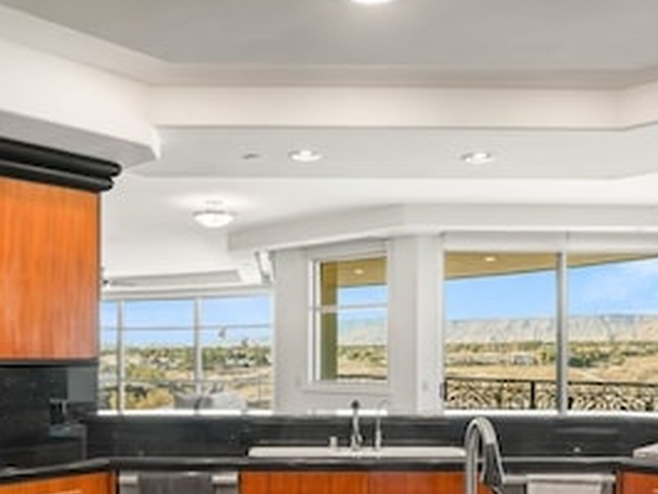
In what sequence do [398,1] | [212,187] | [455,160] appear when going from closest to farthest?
[398,1]
[455,160]
[212,187]

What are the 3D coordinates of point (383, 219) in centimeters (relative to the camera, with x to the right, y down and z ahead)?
(50, -23, 728)

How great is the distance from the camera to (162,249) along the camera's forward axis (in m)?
9.40

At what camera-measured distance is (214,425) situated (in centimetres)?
402

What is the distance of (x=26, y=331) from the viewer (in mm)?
3653

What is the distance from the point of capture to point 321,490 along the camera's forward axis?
3546 mm

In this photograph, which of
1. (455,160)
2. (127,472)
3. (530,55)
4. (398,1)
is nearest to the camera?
(398,1)

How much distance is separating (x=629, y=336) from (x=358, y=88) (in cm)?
580

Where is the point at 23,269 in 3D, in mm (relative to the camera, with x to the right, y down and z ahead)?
(-1522, 119, 3696)

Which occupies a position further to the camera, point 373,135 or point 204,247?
point 204,247

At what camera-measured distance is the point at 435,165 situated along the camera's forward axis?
4400 millimetres

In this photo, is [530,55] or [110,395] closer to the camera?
[530,55]

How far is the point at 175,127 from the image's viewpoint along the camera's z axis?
3.66m

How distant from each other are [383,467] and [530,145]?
179 cm

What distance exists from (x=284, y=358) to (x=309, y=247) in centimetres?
136

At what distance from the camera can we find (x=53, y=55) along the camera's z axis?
3364 millimetres

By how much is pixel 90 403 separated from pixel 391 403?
426cm

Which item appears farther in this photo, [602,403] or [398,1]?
[602,403]

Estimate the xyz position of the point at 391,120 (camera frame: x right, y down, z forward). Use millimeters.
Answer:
(282, -571, 3671)

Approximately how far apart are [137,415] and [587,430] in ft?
8.11

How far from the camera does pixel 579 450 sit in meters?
4.02

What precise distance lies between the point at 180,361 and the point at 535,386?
636 cm

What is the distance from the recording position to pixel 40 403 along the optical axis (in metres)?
3.93
